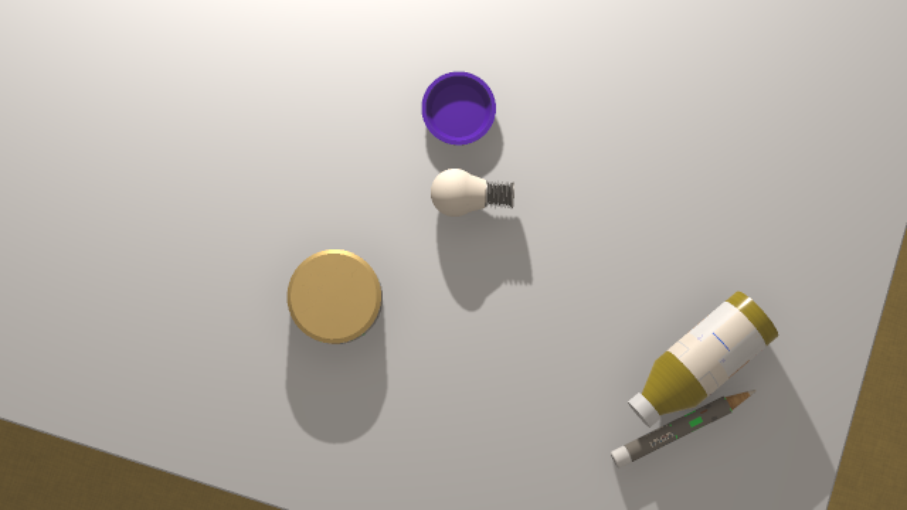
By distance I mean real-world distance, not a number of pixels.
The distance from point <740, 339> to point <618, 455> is 15 cm.
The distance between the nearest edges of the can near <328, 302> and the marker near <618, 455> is 24 cm.
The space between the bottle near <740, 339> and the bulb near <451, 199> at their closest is 19 cm.
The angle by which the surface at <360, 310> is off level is 0 degrees.
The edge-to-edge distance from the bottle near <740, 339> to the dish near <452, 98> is 26 cm.
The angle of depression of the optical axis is 85 degrees.
